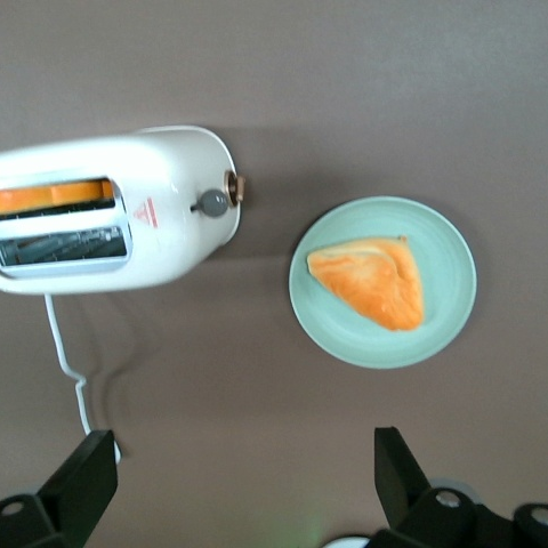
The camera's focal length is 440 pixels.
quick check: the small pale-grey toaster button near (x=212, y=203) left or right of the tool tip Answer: I'm going with left.
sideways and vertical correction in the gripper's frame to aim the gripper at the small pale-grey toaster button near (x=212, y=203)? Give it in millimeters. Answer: Go 44 mm left and 84 mm up.
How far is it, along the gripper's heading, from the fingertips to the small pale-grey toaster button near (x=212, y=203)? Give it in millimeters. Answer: About 218 mm.
